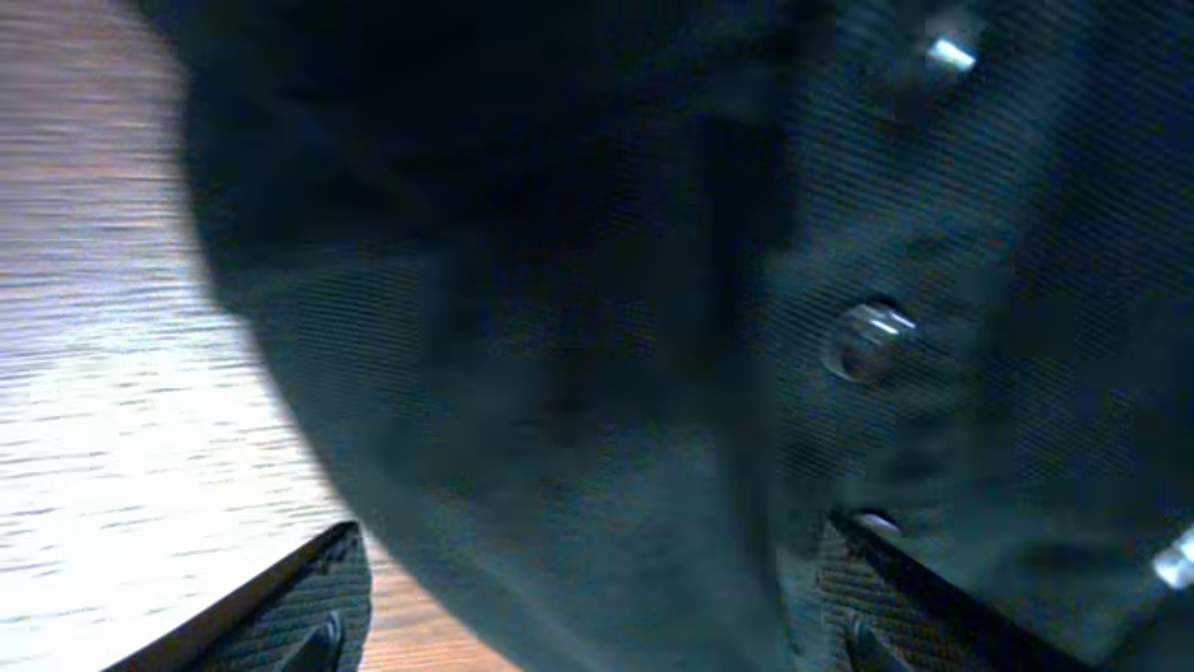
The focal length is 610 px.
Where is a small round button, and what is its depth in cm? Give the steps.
Location: (872, 329)
Opposite edges: (840, 376), (889, 307)
Size in the image = sqrt((889 - 840)^2 + (376 - 307)^2) = 85 px
Physical size ≈ 1.5 cm
Depth = focal length * physical size / size in the image = 610 * 1.5 / 85 = 10.8 cm
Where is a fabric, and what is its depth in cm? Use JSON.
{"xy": [556, 208], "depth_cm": 9.5}
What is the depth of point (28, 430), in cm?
10.8
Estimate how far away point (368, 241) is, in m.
0.10
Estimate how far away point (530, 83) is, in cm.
8.4
